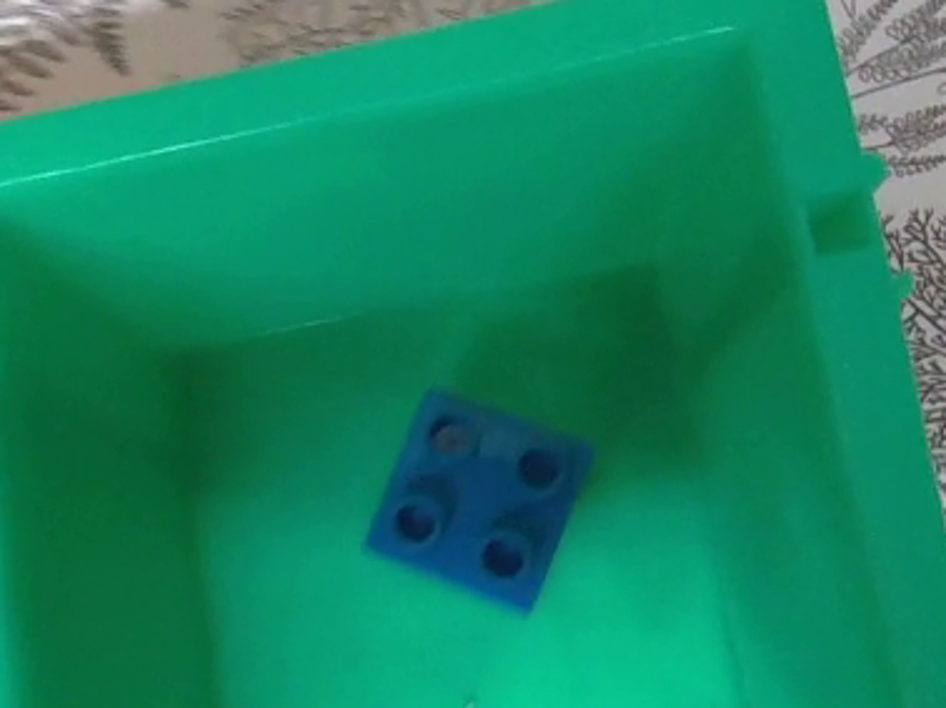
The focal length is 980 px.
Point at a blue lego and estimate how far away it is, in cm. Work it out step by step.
Location: (486, 486)
Edge pixels: (395, 463), (561, 528)
Size in the image = sqrt((561 - 395)^2 + (528 - 463)^2) = 178 px
Real size: about 3.0 cm
Distance from the camera = focal length * real size / size in the image = 980 * 3.0 / 178 = 16.5 cm
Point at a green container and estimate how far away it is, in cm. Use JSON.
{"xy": [586, 213], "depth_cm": 15.7}
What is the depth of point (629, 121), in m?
0.129
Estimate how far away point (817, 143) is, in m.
0.111
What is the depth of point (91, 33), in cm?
21.6
